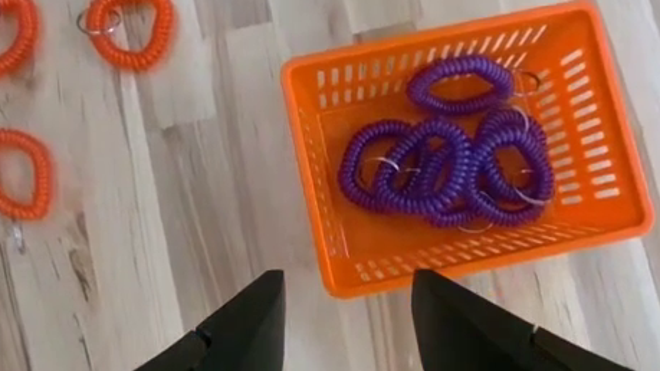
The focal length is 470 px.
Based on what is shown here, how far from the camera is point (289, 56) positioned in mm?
282

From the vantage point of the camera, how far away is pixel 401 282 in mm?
211

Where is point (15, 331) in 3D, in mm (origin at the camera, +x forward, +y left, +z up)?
(257, 183, -85)

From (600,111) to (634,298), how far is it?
0.116 metres

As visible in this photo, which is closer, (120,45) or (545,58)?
(545,58)

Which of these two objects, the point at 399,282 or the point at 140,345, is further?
the point at 140,345

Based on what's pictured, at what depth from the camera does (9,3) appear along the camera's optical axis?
27.6 centimetres

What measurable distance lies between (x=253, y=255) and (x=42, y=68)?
17.1cm

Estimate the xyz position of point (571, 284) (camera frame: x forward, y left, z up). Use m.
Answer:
(0.269, -0.138, -0.057)

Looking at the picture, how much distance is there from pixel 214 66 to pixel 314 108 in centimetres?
6.8

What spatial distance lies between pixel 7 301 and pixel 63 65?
0.471 feet

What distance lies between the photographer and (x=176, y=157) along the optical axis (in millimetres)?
272

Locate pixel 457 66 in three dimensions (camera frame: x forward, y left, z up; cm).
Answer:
(23.7, -6.3, 5.9)

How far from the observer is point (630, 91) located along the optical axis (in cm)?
28.5

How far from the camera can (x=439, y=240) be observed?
0.867ft

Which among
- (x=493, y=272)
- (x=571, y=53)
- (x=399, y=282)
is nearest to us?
(x=399, y=282)

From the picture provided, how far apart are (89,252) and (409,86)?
204 millimetres

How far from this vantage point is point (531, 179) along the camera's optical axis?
25.9 centimetres

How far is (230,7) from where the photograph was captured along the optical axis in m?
0.285

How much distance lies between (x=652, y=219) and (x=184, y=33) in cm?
26.6

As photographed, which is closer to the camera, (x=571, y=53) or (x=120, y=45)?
(x=571, y=53)

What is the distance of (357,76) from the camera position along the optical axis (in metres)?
0.245

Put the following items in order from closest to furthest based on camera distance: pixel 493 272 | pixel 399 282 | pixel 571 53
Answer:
pixel 399 282, pixel 571 53, pixel 493 272
